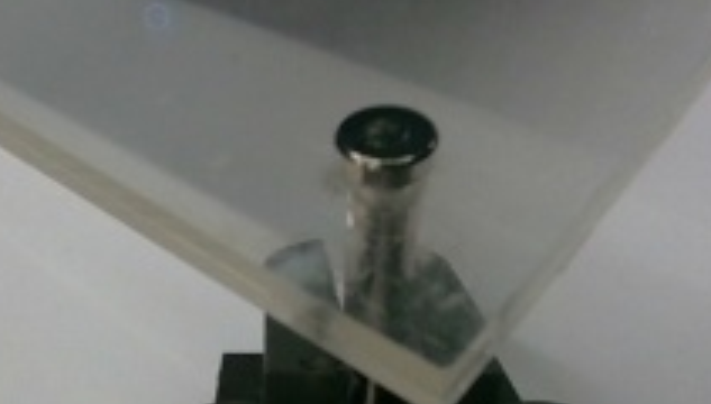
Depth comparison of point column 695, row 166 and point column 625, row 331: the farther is point column 695, row 166.
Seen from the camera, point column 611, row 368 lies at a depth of 118 millimetres.
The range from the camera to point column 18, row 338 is 133 millimetres.
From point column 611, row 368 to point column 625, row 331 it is 7 millimetres.
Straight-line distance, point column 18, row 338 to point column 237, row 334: 44 millimetres.
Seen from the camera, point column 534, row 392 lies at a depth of 116 millimetres.
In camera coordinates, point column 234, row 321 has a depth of 128 millimetres.
